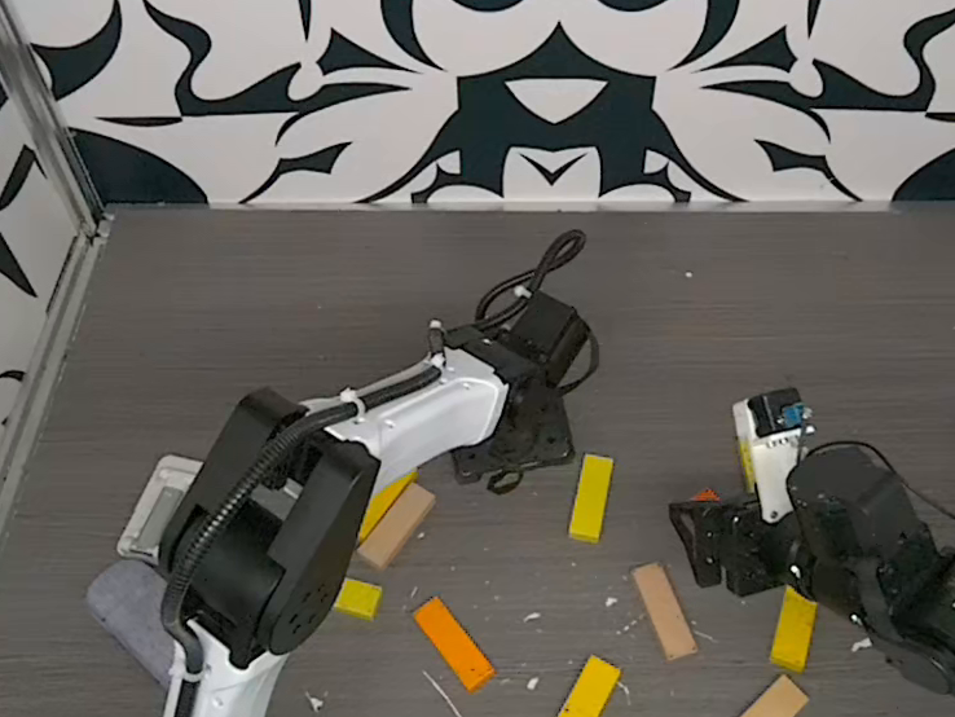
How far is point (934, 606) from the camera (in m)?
0.579
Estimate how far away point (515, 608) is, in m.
0.915
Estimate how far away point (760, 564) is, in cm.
72.1
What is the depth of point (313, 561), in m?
0.535
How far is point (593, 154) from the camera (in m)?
1.223
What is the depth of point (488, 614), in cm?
91.1
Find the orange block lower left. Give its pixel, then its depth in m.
(438, 620), 0.896 m
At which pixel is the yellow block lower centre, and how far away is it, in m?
(597, 680), 0.863 m
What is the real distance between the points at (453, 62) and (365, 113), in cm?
12.6
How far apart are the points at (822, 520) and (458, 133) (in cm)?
71.3
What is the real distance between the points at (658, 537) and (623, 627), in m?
0.094
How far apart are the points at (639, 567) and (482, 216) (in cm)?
51.3
